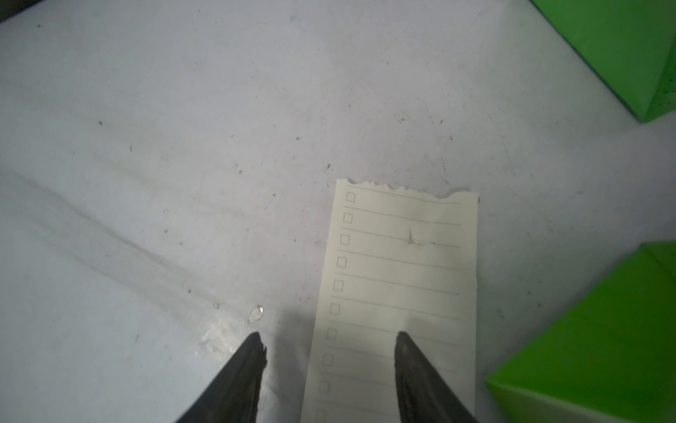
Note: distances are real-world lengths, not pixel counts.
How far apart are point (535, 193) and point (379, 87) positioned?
9.5 cm

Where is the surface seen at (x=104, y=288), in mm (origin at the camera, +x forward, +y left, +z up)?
(116, 110, -35)

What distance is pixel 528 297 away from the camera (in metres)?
0.105

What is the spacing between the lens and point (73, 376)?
4.23 inches

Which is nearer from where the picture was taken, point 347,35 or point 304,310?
point 304,310

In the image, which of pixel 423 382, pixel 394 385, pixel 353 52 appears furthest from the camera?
pixel 353 52

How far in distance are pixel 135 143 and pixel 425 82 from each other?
0.170 m

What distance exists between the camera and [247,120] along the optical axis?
13.6cm

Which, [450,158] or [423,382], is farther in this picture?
[450,158]

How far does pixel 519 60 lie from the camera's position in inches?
5.33

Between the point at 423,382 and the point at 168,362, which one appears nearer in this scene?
the point at 423,382

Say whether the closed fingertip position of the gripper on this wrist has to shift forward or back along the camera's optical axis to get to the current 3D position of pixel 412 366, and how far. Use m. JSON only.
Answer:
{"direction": "back", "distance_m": 0.018}

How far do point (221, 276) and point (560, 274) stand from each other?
0.157 m

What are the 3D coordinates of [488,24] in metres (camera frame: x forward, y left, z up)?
(0.143, -0.098, 0.106)

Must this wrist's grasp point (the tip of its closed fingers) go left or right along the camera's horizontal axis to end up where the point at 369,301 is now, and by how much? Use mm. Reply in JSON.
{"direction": "right", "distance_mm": 18}

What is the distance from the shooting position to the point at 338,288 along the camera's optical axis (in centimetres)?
11.0

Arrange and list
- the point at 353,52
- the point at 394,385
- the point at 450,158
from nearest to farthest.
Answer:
the point at 394,385
the point at 450,158
the point at 353,52

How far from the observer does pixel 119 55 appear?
15.4cm

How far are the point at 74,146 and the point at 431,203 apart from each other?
0.668 feet

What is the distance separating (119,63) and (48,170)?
74 millimetres

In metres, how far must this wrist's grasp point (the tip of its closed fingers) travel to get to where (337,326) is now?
0.012

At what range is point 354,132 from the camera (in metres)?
0.130

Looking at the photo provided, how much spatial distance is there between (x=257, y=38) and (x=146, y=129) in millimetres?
85

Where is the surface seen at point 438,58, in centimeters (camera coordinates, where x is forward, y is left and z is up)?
(13.9, -6.5, 8.4)

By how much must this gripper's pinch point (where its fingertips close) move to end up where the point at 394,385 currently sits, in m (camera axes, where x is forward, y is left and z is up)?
(0.004, -0.027, -0.018)

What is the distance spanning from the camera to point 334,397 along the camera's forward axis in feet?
0.328

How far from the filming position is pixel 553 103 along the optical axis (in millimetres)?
127
